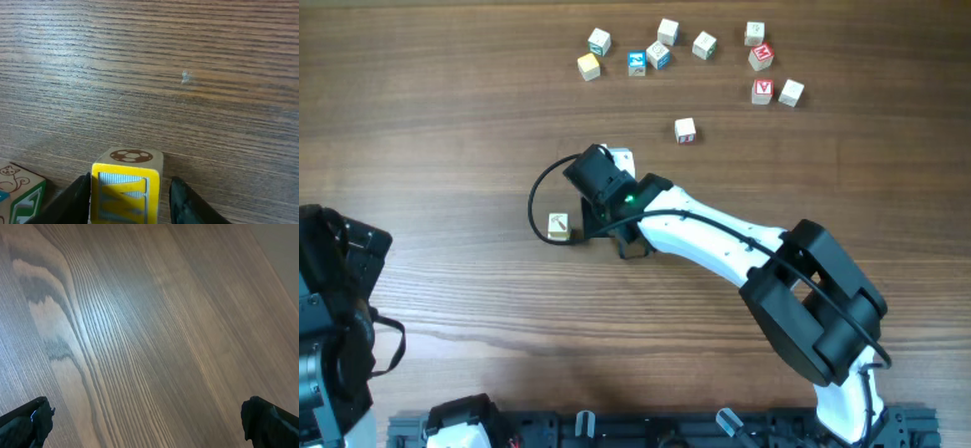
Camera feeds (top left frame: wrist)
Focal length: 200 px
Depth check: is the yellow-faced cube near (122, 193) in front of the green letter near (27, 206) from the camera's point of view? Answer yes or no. Yes.
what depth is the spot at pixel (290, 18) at About 10.4 cm.
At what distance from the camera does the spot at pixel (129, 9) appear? About 11.2 cm.
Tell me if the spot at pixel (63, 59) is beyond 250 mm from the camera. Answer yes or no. No.
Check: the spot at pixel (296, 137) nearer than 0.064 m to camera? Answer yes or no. No.
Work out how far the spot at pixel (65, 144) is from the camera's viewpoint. About 12.1 cm.
